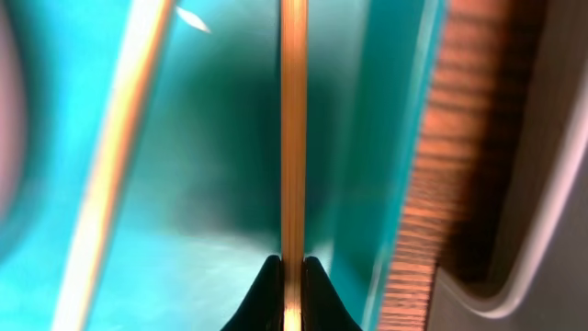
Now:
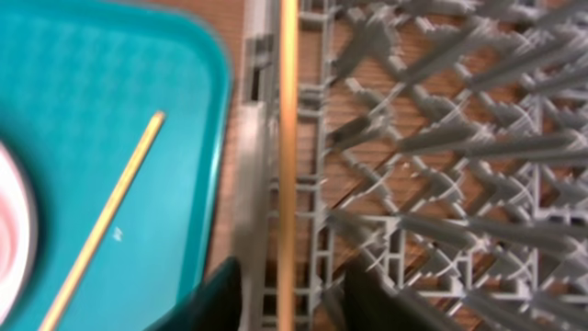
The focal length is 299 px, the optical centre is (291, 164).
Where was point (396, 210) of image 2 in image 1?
out of view
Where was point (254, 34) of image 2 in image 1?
out of view
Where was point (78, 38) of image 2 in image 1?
out of view
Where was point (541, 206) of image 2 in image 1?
out of view
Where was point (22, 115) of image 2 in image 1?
out of view
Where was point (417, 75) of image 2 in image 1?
out of view
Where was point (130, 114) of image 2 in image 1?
out of view
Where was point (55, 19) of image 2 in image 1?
out of view
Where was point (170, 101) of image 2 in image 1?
out of view
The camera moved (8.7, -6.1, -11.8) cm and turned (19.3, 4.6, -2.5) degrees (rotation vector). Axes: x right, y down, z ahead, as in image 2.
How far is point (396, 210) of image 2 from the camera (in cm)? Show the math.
In image 1: out of view, so can't triangulate
Estimated depth ≈ 21.9 cm
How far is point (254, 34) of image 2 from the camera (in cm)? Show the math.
In image 1: out of view, so can't triangulate
Estimated depth ≈ 12.5 cm
